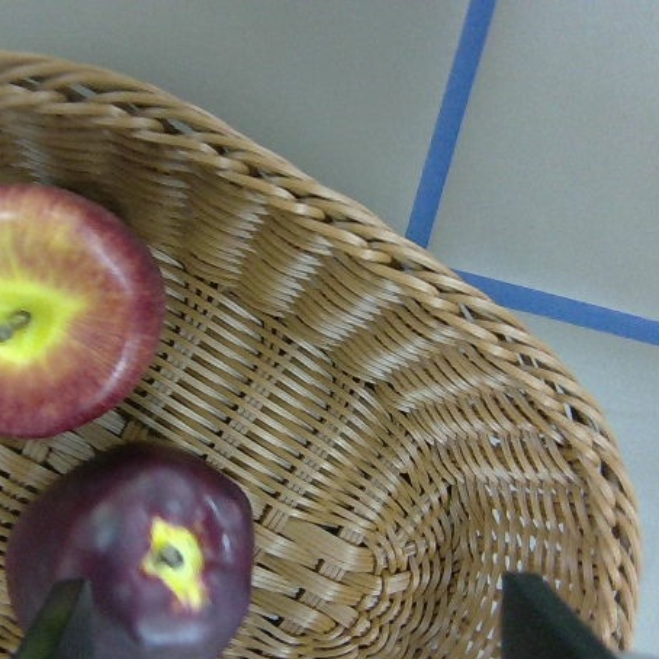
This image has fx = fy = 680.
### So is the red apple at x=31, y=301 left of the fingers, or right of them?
left

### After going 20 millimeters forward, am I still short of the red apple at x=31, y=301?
Yep

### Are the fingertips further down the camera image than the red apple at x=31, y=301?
Yep

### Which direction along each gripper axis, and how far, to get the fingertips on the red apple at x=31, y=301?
Left: 69 millimeters, then up: 67 millimeters, then forward: 30 millimeters

